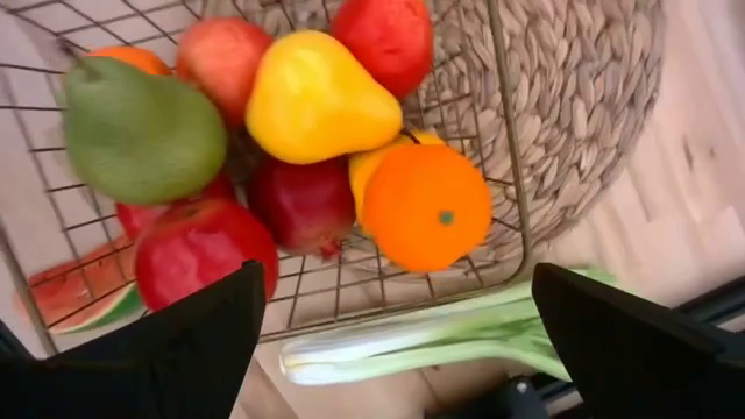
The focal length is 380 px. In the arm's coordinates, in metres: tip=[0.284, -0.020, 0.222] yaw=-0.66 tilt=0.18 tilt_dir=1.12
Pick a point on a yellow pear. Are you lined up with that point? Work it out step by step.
Yellow pear: pixel (316, 98)
Spot straight below the gripper: (398, 214)
Gap right in the image: about -0.044 m
Gap up in the image: about 0.061 m
Image right, in the arm's axes = (cos(yaw), sin(yaw)) = (cos(-0.66), sin(-0.66)) = (0.790, -0.613)
Image up, in the arm's axes = (-sin(yaw), cos(yaw)) = (0.613, 0.790)
Move = gap right * image right + gap up * image up = -0.044 * (0.790, -0.613) + 0.061 * (0.613, 0.790) = (0.003, 0.075) m
Goal = tip + move = (0.284, -0.020) + (0.003, 0.075) = (0.287, 0.055) m
Distance to move = sqrt(0.003^2 + 0.075^2) = 0.075 m
Lined up (within 0.02 m)? 0.075 >= 0.02, so no
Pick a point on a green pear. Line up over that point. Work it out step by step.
Green pear: pixel (141, 129)
Spot straight below the gripper: (398, 214)
Gap right in the image: about -0.126 m
Gap up in the image: about 0.044 m
Image right, in the arm's axes = (cos(yaw), sin(yaw)) = (cos(-0.66), sin(-0.66)) = (0.790, -0.613)
Image up, in the arm's axes = (-sin(yaw), cos(yaw)) = (0.613, 0.790)
Move = gap right * image right + gap up * image up = -0.126 * (0.790, -0.613) + 0.044 * (0.613, 0.790) = (-0.073, 0.112) m
Goal = tip + move = (0.284, -0.020) + (-0.073, 0.112) = (0.211, 0.092) m
Distance to move = sqrt((-0.073)^2 + 0.112^2) = 0.134 m
Already lined up (within 0.02 m)? 0.134 >= 0.02, so no
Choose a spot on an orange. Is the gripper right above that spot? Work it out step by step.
Orange: pixel (425, 203)
Spot straight below the gripper: (398, 214)
Gap right in the image: about 0.014 m
Gap up in the image: about 0.006 m
Image right, in the arm's axes = (cos(yaw), sin(yaw)) = (cos(-0.66), sin(-0.66)) = (0.790, -0.613)
Image up, in the arm's axes = (-sin(yaw), cos(yaw)) = (0.613, 0.790)
Move = gap right * image right + gap up * image up = 0.014 * (0.790, -0.613) + 0.006 * (0.613, 0.790) = (0.015, -0.004) m
Goal = tip + move = (0.284, -0.020) + (0.015, -0.004) = (0.299, -0.024) m
Distance to move = sqrt(0.015^2 + (-0.004)^2) = 0.016 m
Lined up (within 0.02 m)? 0.016 < 0.02, so yes
